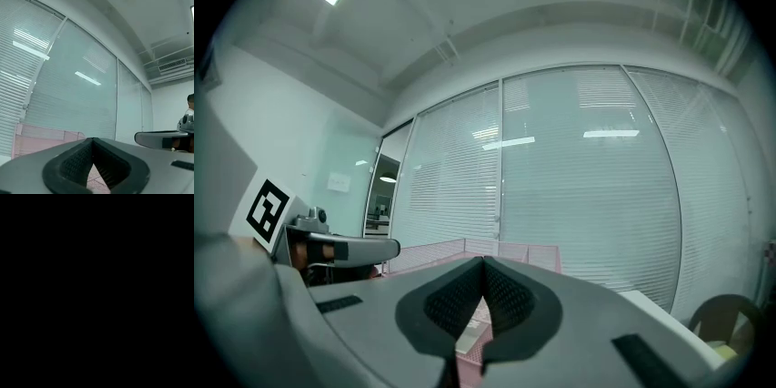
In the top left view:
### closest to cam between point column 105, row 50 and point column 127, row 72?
That's point column 105, row 50.

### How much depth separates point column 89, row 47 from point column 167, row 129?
Depth difference is 0.98 metres.

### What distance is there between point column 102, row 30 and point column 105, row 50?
That's roughly 0.42 metres.

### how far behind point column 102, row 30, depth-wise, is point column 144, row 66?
Close to 1.26 metres.

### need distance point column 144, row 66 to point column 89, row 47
I get 2.24 metres.

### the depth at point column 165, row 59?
Roughly 2.20 metres.

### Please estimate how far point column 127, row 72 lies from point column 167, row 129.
1.99 metres or so.

